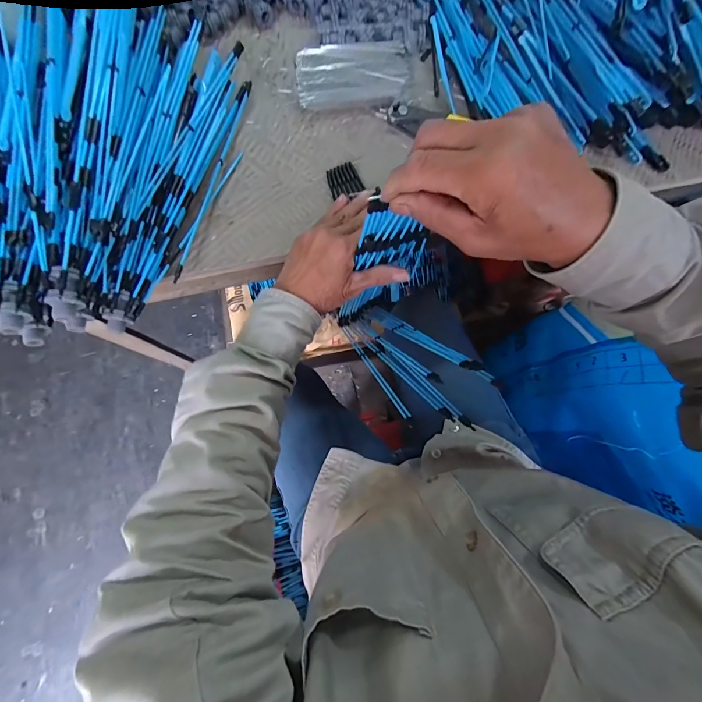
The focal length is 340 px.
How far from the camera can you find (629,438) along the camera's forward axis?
0.514 meters

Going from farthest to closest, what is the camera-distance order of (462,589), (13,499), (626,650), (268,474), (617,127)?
(13,499) → (617,127) → (268,474) → (462,589) → (626,650)

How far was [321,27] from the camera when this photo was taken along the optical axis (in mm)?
396

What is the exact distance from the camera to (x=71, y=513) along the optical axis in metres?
0.994

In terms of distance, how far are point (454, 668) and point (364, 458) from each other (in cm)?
30.6

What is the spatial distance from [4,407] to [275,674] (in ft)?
4.347

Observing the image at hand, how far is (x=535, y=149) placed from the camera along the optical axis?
0.158 meters

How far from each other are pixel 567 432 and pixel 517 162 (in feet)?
2.144

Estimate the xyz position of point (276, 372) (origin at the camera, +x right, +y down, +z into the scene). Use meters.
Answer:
(-0.062, 0.017, 0.279)

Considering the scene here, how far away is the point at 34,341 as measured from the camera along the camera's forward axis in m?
0.296

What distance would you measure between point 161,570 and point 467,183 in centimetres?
27.6

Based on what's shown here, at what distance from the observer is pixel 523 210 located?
0.553 feet

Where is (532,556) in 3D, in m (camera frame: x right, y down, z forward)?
(0.117, 0.133, 0.219)

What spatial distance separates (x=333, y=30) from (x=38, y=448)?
4.188ft

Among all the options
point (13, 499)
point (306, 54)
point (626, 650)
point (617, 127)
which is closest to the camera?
point (626, 650)

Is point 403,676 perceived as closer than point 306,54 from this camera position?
Yes

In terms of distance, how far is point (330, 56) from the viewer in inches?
15.35

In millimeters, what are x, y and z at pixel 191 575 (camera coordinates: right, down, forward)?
(-97, 137, 207)

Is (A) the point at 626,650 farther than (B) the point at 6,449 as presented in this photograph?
No

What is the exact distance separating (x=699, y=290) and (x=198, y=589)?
335 mm

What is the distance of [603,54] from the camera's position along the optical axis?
343 millimetres

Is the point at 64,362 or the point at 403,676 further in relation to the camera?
the point at 64,362

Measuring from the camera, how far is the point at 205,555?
0.217 metres
